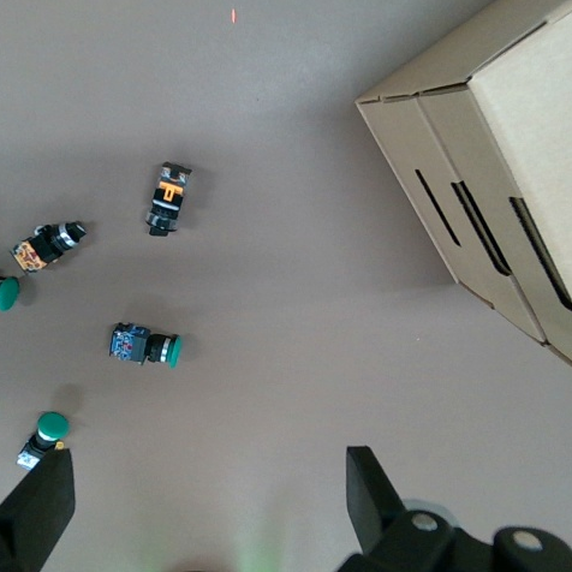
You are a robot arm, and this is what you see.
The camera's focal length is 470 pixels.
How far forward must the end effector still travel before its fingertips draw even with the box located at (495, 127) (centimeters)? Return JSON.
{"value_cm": 9.8}
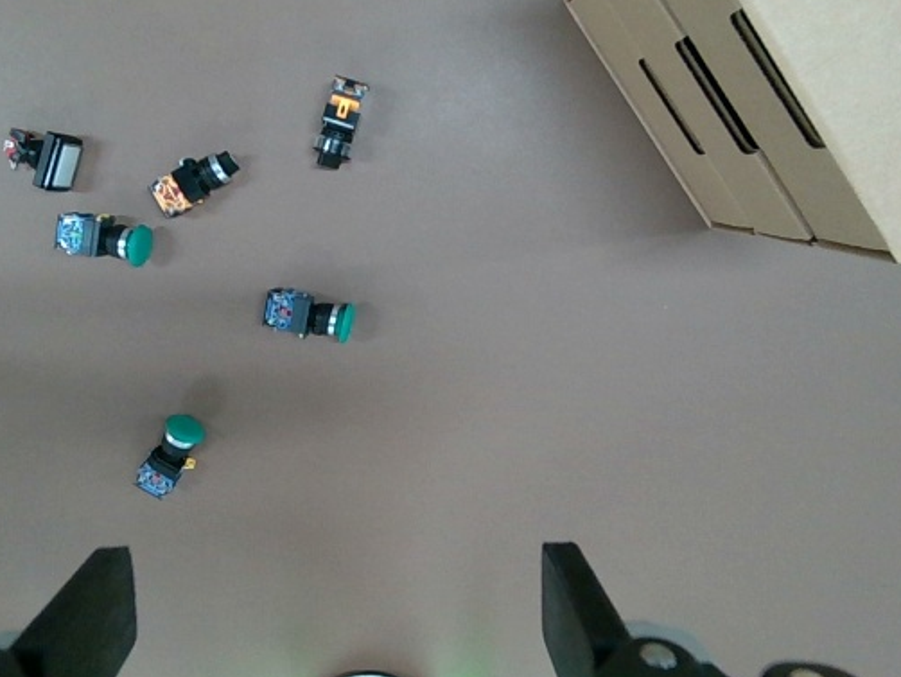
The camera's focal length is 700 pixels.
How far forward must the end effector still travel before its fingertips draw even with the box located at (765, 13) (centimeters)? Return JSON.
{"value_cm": 21.5}
